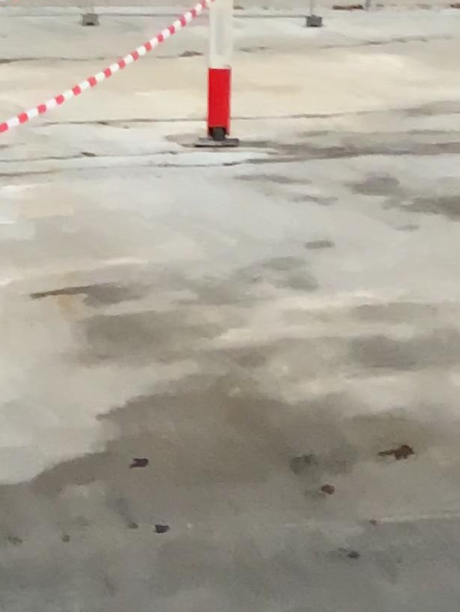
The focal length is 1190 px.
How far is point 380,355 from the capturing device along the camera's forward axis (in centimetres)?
425

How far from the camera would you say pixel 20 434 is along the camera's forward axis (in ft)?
11.9

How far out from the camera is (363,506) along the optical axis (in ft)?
10.4

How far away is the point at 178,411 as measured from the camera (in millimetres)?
3780

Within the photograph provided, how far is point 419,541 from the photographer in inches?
117

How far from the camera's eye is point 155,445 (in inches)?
140
